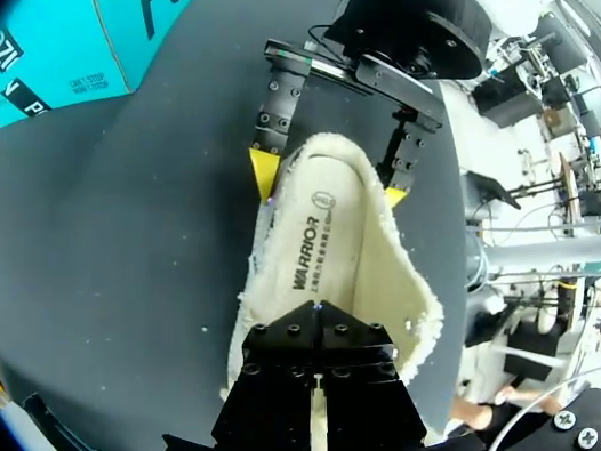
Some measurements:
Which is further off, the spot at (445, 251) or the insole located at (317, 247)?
It's the spot at (445, 251).
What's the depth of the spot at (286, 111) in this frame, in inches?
The camera is 5 in from the spot at (286, 111).
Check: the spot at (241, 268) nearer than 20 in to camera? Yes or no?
yes
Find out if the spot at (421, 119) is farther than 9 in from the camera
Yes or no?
no
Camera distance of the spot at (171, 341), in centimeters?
It's about 15 cm away.
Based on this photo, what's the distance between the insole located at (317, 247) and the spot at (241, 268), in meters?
It's about 0.06 m.
